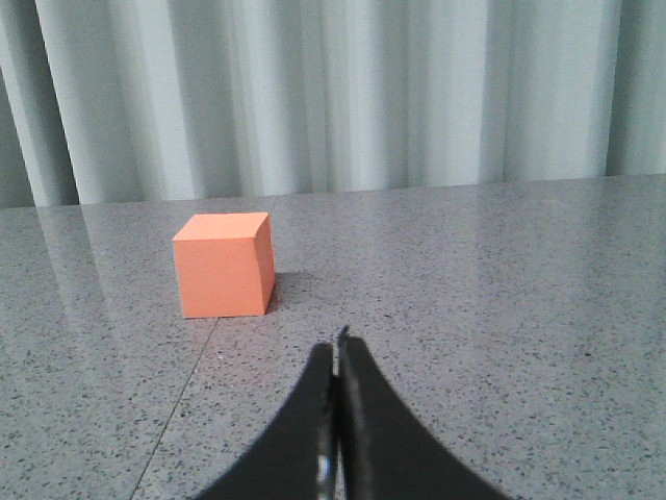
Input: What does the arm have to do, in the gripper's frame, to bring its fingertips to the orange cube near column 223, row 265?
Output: left: 3.2 inches / down: 3.0 inches / forward: 9.3 inches
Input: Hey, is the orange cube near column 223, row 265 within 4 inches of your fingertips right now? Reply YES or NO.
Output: NO
